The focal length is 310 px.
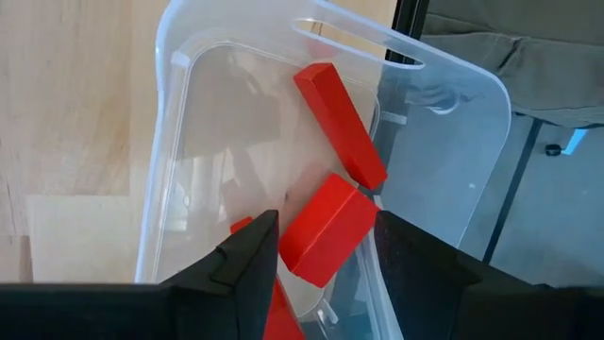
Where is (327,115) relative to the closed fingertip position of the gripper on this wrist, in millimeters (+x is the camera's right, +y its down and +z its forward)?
(2, -50, 54)

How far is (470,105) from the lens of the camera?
138 mm

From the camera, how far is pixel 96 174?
0.15 meters

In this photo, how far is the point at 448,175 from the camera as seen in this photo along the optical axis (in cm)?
15.1

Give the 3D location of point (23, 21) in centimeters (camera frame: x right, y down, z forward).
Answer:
(-11.7, -6.3, 12.7)

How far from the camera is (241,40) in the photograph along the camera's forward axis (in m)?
0.16

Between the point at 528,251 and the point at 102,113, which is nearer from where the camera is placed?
the point at 102,113

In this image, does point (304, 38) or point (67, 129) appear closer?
point (67, 129)

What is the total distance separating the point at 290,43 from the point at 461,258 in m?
0.14

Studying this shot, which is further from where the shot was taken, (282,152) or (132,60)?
(282,152)

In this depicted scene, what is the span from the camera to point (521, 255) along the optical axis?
184.9 cm

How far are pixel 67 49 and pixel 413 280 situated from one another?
0.546 feet

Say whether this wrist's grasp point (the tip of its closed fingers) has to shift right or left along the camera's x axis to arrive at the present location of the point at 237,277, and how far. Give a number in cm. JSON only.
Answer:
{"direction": "left", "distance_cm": 2.3}

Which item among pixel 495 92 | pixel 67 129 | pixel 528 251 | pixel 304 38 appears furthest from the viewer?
pixel 528 251

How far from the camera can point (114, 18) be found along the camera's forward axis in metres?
0.14

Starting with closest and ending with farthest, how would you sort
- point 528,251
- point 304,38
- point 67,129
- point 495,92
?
point 495,92, point 67,129, point 304,38, point 528,251

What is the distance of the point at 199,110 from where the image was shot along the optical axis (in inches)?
6.36

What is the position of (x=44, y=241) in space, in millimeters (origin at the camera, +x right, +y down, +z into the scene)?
(-134, 35, 156)

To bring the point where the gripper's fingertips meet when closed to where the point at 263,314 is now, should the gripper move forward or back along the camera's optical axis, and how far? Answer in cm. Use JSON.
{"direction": "back", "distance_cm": 2.6}

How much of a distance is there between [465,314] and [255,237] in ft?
0.17

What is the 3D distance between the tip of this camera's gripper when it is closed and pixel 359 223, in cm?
7.4

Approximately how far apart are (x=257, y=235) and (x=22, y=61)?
13.6 cm

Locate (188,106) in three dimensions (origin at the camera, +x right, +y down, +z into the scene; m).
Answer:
(-0.060, -0.035, 0.159)

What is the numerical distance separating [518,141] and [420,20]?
1.66 metres

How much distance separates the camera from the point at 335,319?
8.28 inches

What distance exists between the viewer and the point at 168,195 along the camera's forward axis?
0.17 metres

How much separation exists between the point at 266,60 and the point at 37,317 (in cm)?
15.2
